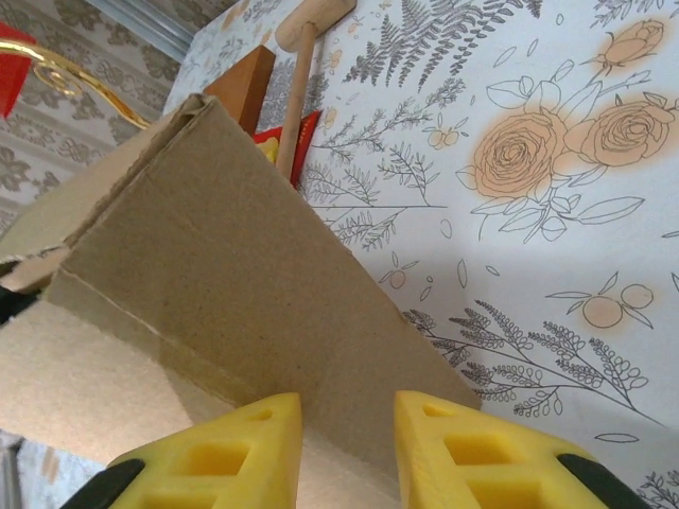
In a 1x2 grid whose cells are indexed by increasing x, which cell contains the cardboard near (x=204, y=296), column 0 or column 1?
column 0

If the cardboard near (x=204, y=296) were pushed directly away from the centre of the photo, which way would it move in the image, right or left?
left

